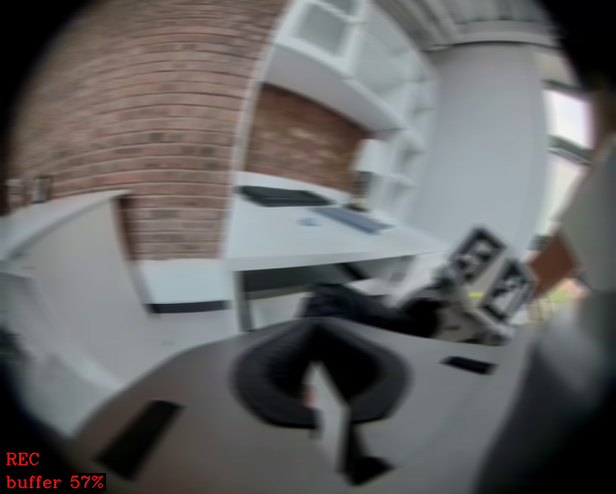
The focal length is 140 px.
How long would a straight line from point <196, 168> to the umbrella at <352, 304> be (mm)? 798
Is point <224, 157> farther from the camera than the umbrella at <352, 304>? yes
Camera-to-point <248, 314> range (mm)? 222
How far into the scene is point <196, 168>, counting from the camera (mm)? 518
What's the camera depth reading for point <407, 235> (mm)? 504
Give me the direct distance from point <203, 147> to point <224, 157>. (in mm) 109
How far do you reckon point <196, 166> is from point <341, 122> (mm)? 813
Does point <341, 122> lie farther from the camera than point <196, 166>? yes
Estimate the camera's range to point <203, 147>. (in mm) 491
